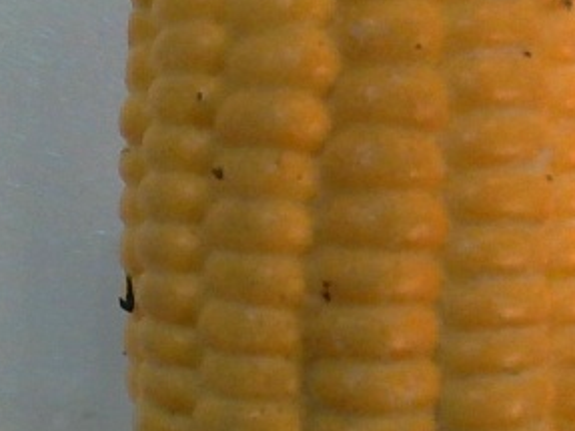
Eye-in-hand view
the point at [23, 95] vs the point at [271, 305] nearer - The point at [271, 305].
closer one (the point at [39, 247], the point at [165, 53]) - The point at [165, 53].
estimated depth of the point at [31, 331] - 131 millimetres.
direct distance the point at [31, 331]–the point at [23, 95] - 39 millimetres.
camera-to-point at [567, 429] distance - 60 millimetres.
camera-to-point at [547, 419] distance - 60 millimetres.
